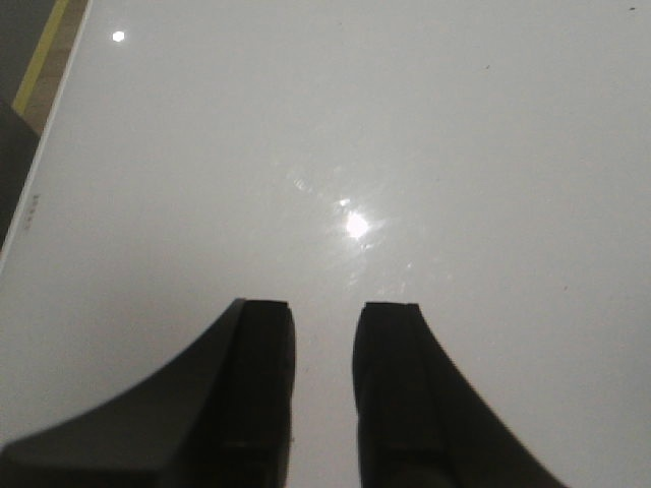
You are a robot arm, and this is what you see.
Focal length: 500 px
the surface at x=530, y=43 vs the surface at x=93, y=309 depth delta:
0.078 m
